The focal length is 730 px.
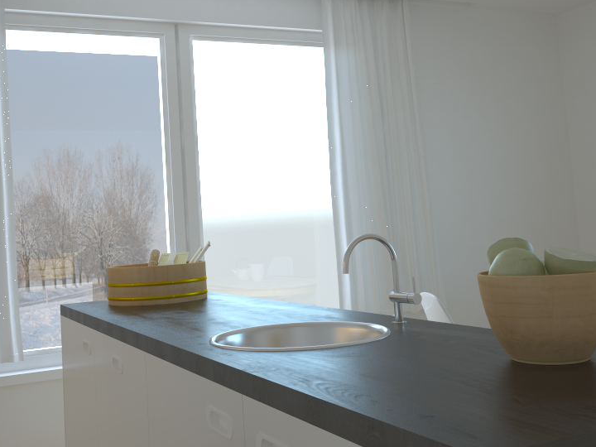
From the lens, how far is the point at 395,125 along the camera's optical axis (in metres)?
4.82

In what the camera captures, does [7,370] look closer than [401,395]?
No

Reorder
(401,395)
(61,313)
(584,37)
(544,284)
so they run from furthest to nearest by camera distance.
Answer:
(584,37), (61,313), (544,284), (401,395)

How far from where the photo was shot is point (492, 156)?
17.4ft

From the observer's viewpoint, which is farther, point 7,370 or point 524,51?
point 524,51

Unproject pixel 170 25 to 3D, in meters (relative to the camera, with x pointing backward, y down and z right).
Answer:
(-4.26, -1.18, -0.76)

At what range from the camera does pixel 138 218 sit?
4171 millimetres

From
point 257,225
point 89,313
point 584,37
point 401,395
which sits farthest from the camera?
point 584,37

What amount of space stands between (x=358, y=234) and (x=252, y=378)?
342 centimetres

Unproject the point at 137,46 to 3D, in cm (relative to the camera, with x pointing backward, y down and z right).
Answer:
(-420, -104, -94)

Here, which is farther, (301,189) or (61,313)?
(301,189)

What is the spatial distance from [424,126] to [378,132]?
453 millimetres

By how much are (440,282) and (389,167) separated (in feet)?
2.75

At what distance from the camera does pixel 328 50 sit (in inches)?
184

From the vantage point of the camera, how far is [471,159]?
5.20m

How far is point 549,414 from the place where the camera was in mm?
903

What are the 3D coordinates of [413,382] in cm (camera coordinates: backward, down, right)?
(-111, 23, 17)

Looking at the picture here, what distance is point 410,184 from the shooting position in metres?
4.86

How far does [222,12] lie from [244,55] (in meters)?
0.31

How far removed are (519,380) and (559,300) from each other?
144 millimetres

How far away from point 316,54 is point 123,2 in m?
1.33

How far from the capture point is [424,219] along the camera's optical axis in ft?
16.1

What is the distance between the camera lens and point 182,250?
4.25 metres
